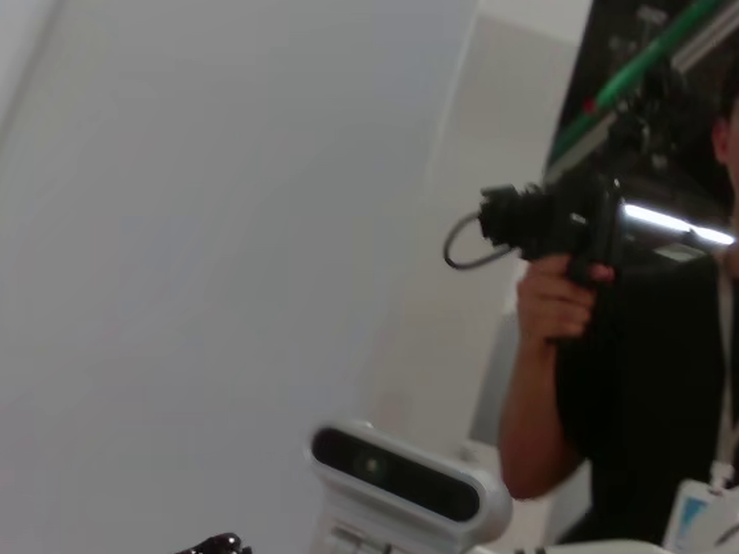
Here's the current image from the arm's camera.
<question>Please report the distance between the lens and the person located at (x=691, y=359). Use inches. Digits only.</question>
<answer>33.0</answer>
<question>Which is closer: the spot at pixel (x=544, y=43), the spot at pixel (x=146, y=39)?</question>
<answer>spot at pixel (x=146, y=39)</answer>
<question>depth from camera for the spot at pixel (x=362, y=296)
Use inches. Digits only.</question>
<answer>27.8</answer>
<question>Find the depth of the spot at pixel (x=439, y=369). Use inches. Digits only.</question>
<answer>64.0</answer>
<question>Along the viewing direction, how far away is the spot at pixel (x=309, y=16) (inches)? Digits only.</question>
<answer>28.6</answer>
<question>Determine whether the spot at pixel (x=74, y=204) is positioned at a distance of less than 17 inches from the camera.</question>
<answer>no</answer>
